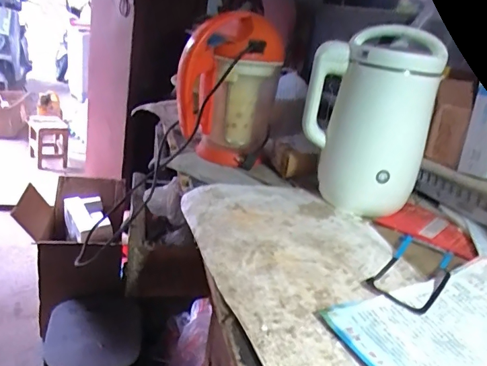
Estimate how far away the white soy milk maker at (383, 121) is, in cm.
74.2
